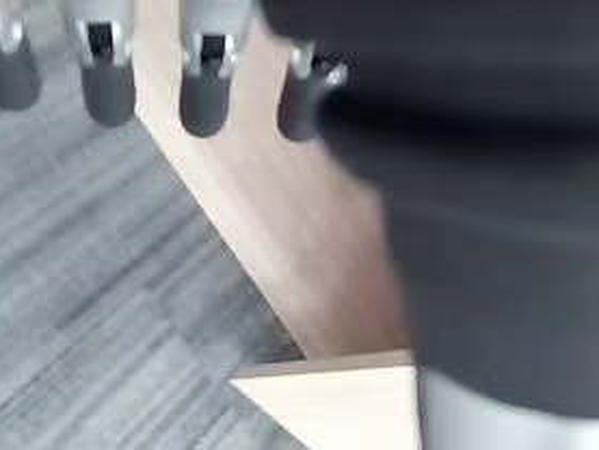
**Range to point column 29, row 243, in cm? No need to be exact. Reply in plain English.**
Point column 29, row 243 sits 57 centimetres from the camera.

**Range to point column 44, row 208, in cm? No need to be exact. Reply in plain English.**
Point column 44, row 208 sits 59 centimetres from the camera.

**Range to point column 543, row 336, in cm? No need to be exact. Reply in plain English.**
Point column 543, row 336 sits 6 centimetres from the camera.

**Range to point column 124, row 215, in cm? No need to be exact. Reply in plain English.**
Point column 124, row 215 sits 65 centimetres from the camera.

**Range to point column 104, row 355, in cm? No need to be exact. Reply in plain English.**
Point column 104, row 355 sits 60 centimetres from the camera.

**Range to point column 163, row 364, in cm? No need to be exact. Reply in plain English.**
Point column 163, row 364 sits 64 centimetres from the camera.

